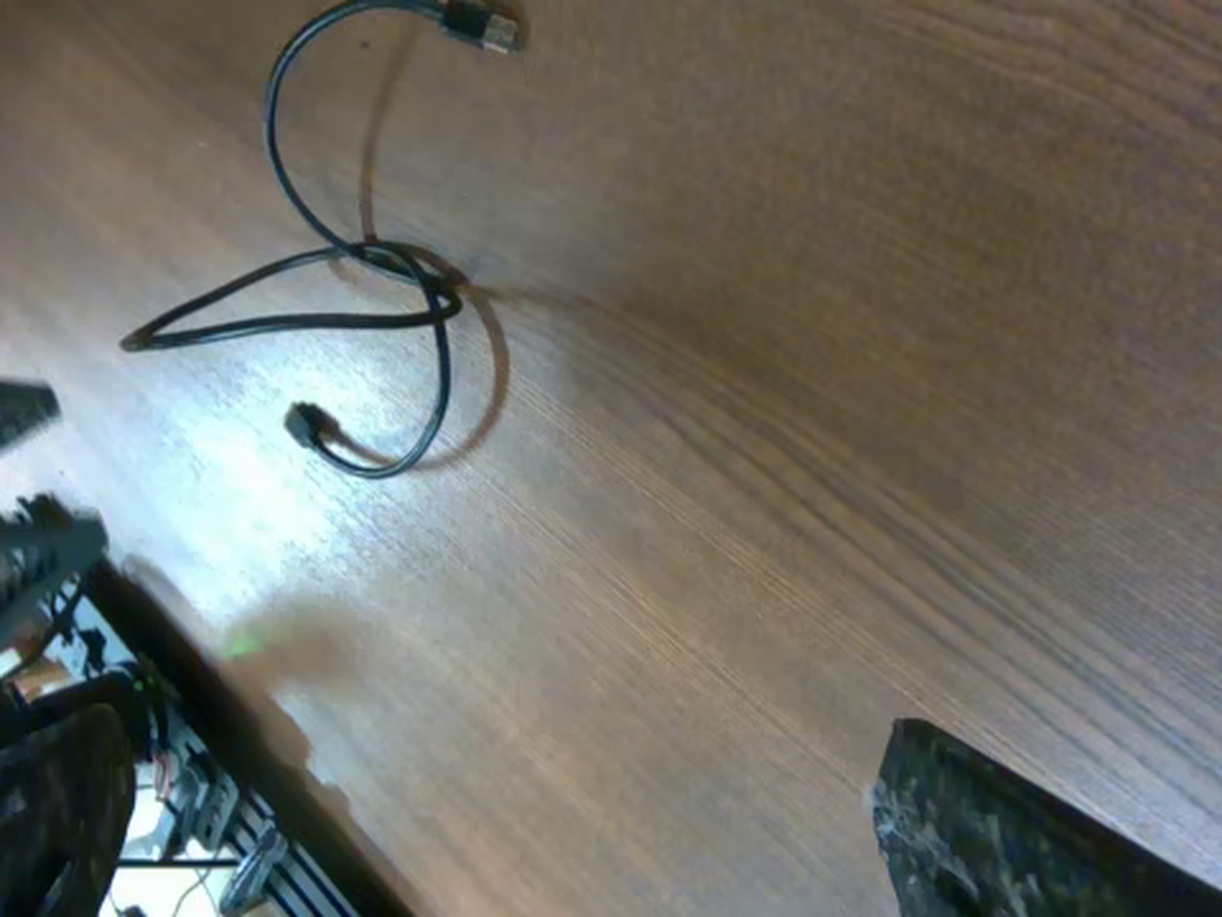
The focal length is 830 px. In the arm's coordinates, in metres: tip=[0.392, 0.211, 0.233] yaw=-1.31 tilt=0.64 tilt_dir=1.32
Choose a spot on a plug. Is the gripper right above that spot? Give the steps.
Plug: at (500, 36)
Spot straight below the gripper: (881, 482)
Offset right in the image ≈ -0.165 m
Offset up in the image ≈ 0.182 m
Image right, in the arm's axes = (cos(yaw), sin(yaw)) = (cos(-1.31), sin(-1.31)) = (0.258, -0.966)
Image up, in the arm's axes = (-sin(yaw), cos(yaw)) = (0.966, 0.258)
Move = offset right * image right + offset up * image up = -0.165 * (0.258, -0.966) + 0.182 * (0.966, 0.258) = (0.133, 0.206) m
Target = tip + move = (0.392, 0.211) + (0.133, 0.206) = (0.525, 0.417) m
Length of the move = sqrt(0.133^2 + 0.206^2) = 0.245 m
Lined up (within 0.02 m)? 0.245 >= 0.02, so no
